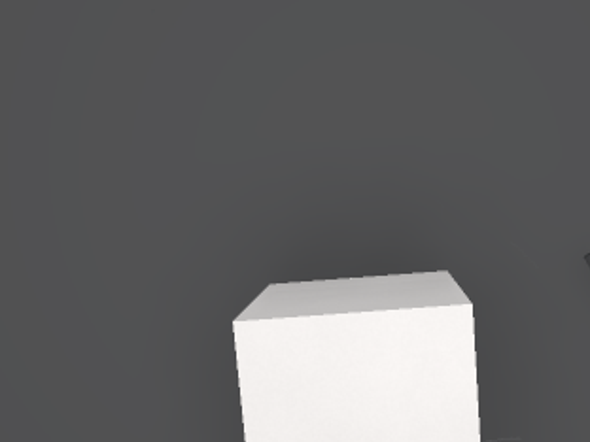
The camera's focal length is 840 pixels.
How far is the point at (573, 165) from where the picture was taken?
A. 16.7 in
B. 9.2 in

B. 9.2 in

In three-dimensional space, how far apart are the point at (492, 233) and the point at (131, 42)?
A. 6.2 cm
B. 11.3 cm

B. 11.3 cm

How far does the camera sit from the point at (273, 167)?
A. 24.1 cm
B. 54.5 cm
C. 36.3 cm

A. 24.1 cm

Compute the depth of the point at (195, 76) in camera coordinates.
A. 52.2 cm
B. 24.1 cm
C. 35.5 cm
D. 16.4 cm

B. 24.1 cm

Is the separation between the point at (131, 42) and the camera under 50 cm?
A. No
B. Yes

B. Yes

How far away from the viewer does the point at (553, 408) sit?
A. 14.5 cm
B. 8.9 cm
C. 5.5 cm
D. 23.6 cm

D. 23.6 cm

